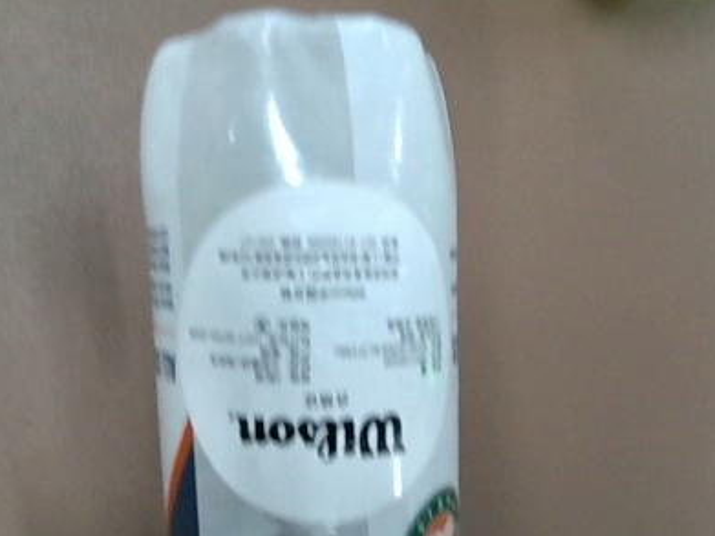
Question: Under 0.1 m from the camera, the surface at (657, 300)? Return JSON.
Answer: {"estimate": false}

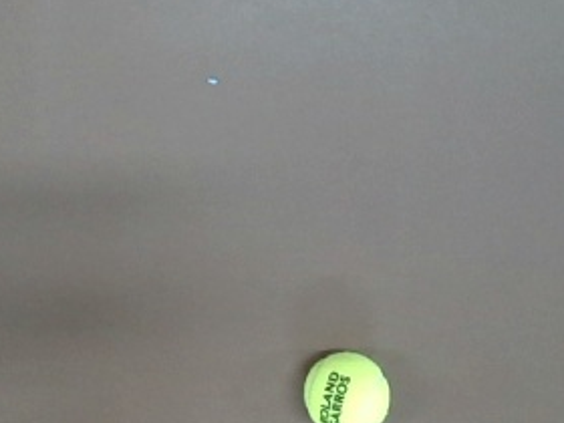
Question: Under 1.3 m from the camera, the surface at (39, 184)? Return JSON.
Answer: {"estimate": true}

